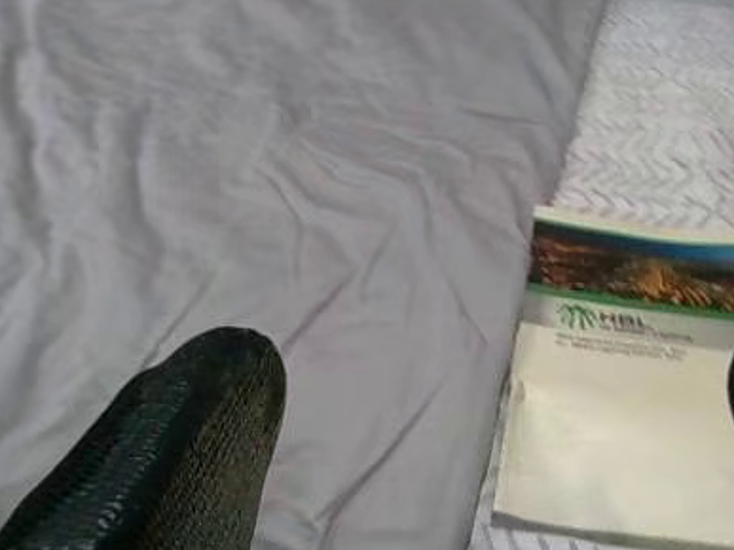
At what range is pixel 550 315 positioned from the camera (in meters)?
0.501

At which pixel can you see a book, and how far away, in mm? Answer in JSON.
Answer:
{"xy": [653, 378], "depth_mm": 455}

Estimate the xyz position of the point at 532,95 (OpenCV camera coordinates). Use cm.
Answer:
(16.0, -17.4, 73.6)

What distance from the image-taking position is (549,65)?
78.2cm

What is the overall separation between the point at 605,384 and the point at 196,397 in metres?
0.412

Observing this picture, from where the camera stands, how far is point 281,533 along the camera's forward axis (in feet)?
1.373

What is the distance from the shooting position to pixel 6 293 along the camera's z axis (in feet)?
1.638

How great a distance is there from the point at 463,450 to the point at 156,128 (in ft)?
1.366

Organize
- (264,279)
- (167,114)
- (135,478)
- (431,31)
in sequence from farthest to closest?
(431,31) > (167,114) > (264,279) > (135,478)

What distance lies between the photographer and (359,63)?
0.801m

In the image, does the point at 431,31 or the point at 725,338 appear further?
the point at 431,31

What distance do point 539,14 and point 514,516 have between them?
2.156 feet

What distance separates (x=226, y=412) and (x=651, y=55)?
2.880 ft

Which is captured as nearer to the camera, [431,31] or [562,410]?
[562,410]

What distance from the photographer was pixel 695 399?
44.1 centimetres

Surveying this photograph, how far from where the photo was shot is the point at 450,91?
2.455 feet

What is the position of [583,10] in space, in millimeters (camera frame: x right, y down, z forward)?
(258, -315, 900)

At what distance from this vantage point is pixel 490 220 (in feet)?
1.873
